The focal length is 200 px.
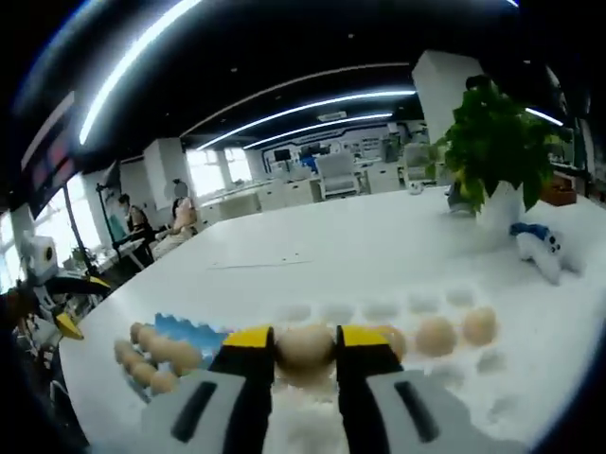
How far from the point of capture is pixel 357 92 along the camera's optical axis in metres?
3.642

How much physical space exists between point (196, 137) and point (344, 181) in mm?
4451

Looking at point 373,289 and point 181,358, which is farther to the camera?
point 373,289

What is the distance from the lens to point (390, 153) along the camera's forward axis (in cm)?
279.4

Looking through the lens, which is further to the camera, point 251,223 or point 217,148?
point 217,148

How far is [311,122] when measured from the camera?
5406mm

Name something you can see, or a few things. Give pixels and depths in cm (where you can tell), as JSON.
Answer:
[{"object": "tan egg", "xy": [305, 347], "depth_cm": 9.6}, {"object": "blue egg tray", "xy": [186, 327], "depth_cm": 24.4}, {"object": "potted plant", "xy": [494, 142]}, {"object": "blue-and-white toy", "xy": [543, 252]}, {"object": "white tray", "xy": [445, 374], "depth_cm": 10.2}]

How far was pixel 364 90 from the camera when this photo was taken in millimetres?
3593

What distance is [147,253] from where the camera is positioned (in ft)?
6.068

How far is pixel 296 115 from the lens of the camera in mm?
5215

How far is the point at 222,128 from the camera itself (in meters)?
4.505

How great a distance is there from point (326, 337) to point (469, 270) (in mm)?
301

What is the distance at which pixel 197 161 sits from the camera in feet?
16.011

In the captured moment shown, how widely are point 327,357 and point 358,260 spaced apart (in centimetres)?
30.4

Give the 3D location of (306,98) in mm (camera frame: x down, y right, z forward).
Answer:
(-3190, 17, 3908)

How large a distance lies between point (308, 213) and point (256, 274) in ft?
1.511

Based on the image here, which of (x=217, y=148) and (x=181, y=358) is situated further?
(x=217, y=148)

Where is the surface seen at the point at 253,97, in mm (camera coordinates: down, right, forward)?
(-2711, -1040, 3184)
